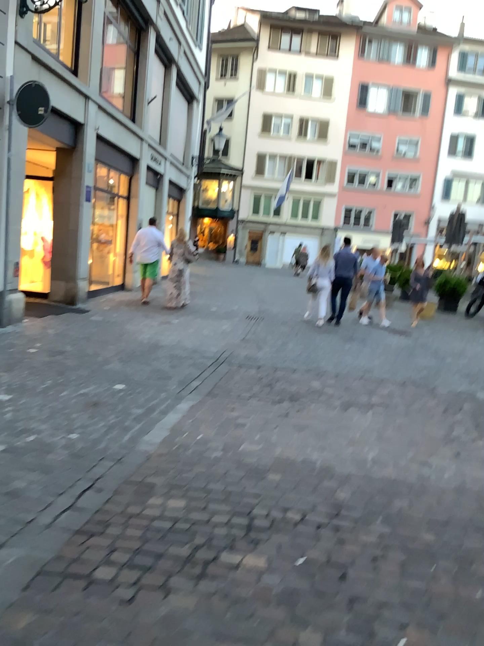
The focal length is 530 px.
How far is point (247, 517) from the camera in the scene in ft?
8.82

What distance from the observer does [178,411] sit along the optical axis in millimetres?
4379

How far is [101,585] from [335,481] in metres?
1.61

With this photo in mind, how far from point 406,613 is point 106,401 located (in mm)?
2971

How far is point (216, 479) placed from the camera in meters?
3.12

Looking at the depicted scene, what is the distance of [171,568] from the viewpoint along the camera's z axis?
221 centimetres

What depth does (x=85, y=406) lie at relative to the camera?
13.8 ft

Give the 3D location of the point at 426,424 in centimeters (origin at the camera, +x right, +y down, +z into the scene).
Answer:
(162, 95, 469)

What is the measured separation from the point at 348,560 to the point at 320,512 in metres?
0.45

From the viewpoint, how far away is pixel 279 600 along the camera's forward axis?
6.70ft

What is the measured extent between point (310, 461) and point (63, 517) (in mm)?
1619

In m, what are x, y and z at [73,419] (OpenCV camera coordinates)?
(-1.22, 0.75, 3.90)

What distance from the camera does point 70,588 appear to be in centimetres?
204

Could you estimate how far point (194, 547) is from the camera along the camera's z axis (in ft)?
7.79

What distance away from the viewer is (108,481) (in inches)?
118

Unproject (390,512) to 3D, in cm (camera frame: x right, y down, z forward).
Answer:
(81, 106, 290)
